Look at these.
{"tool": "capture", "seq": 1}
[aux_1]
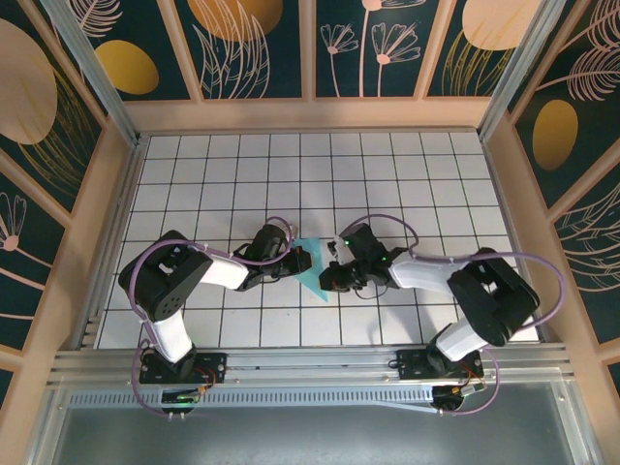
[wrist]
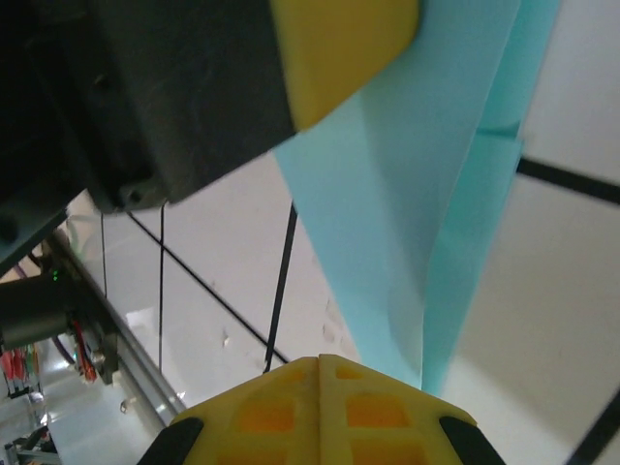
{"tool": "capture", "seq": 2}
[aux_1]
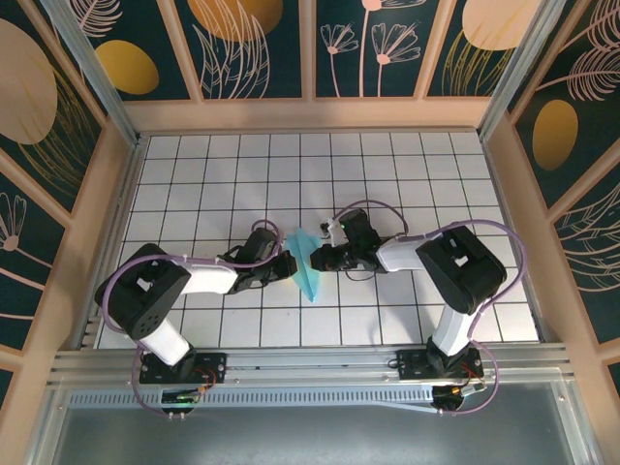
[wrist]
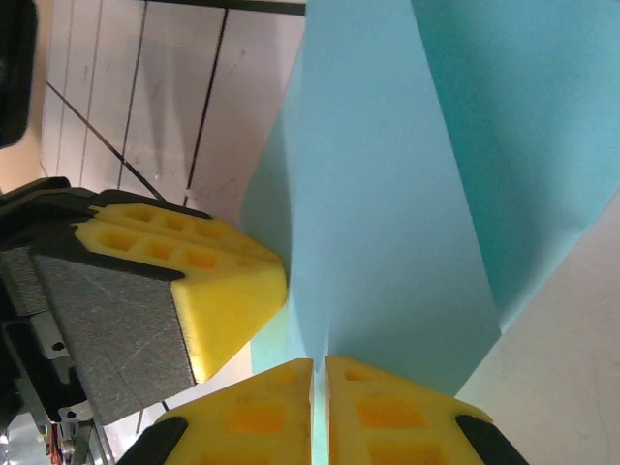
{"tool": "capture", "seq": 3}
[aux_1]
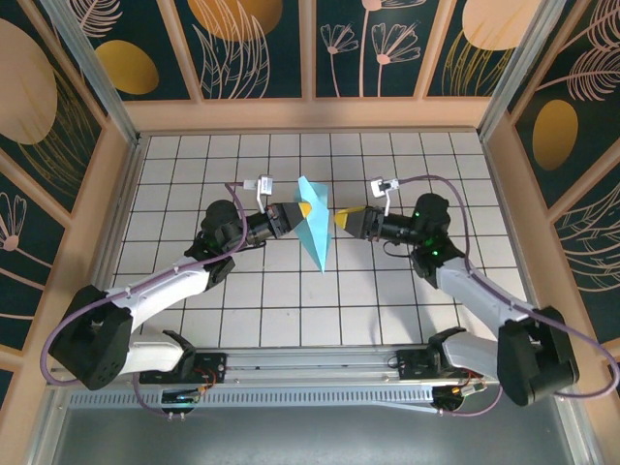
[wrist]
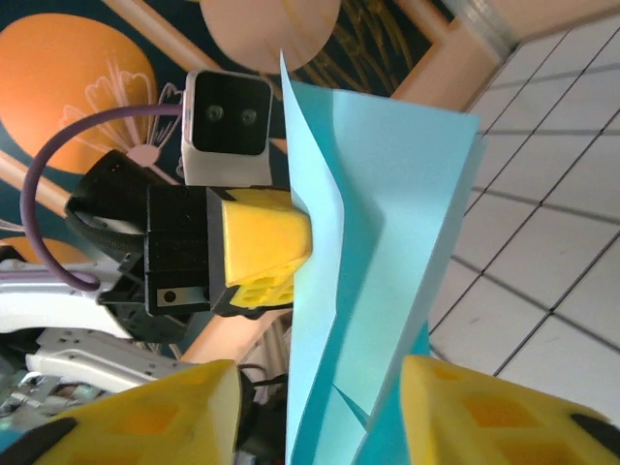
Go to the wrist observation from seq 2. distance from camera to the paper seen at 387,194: 0.094 meters
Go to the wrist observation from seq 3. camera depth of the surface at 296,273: 0.149 meters
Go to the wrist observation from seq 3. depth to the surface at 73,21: 0.619 meters
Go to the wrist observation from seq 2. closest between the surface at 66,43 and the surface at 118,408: the surface at 118,408
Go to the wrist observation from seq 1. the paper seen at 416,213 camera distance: 0.101 meters
